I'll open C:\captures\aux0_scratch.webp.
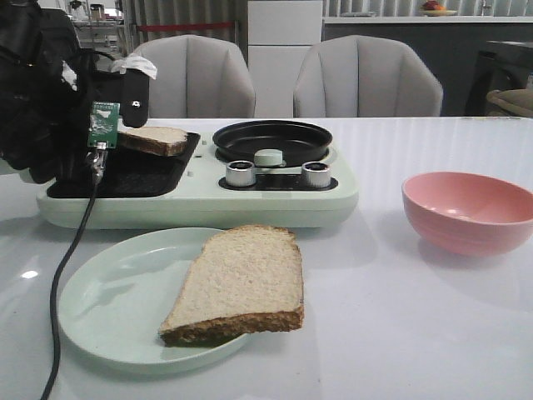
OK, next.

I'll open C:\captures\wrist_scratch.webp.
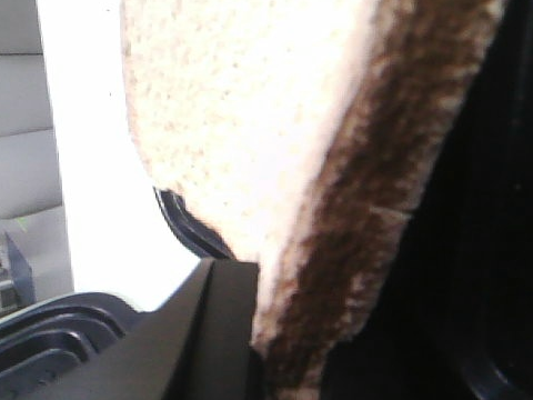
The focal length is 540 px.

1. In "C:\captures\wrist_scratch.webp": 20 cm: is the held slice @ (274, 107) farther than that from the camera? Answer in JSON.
{"answer": false}
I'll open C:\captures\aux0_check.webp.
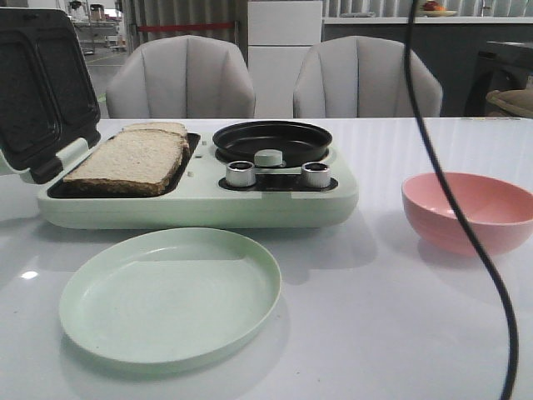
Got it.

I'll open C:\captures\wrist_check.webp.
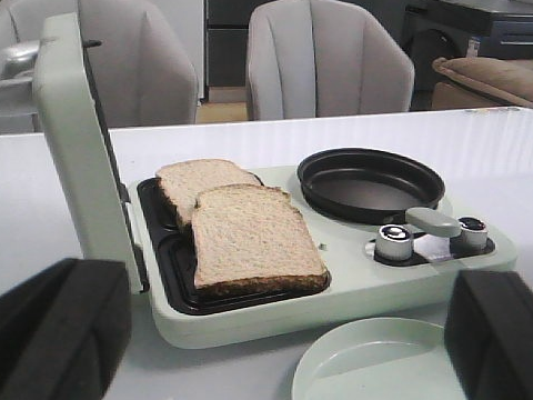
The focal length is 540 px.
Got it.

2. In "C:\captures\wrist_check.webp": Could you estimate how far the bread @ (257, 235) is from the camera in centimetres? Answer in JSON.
{"answer_cm": 48.3}
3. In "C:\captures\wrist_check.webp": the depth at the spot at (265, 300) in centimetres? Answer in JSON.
{"answer_cm": 43.5}
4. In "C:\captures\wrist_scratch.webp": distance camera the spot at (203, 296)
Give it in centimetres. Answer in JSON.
{"answer_cm": 10.0}
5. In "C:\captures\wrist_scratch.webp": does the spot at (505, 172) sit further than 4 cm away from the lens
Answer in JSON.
{"answer": true}
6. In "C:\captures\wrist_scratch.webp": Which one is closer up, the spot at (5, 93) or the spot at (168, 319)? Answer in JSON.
{"answer": "spot at (168, 319)"}
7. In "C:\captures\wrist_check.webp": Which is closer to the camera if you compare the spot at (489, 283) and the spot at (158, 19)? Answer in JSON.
{"answer": "spot at (489, 283)"}
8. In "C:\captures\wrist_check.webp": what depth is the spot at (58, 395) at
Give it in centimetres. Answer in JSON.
{"answer_cm": 7.6}
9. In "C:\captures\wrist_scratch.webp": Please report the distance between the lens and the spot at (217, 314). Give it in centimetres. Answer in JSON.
{"answer_cm": 9.7}
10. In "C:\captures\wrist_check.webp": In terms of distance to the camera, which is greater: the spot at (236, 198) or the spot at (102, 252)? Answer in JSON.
{"answer": "spot at (236, 198)"}
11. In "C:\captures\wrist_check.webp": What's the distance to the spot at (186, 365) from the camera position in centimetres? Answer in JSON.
{"answer_cm": 44.7}
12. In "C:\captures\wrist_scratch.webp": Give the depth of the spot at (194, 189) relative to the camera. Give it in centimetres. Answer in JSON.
{"answer_cm": 17.5}
